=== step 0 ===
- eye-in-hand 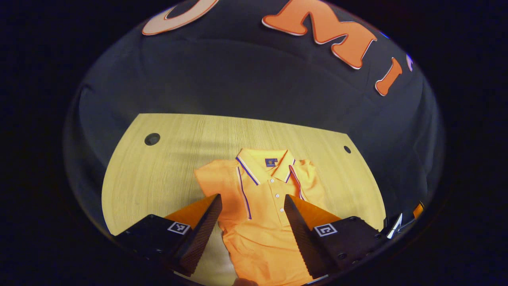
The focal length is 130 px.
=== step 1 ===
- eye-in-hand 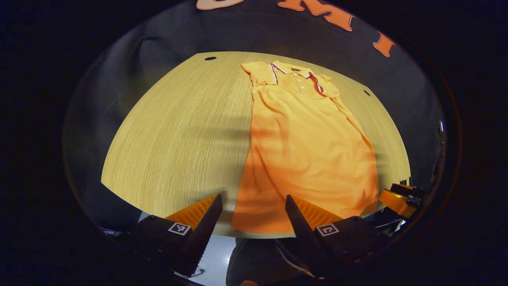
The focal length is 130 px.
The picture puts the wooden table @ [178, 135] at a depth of 214 mm.
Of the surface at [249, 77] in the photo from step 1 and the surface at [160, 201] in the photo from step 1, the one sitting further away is the surface at [249, 77] in the photo from step 1.
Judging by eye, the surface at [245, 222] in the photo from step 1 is 151 mm from the camera.
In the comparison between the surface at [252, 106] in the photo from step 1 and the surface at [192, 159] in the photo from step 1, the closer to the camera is the surface at [192, 159] in the photo from step 1.
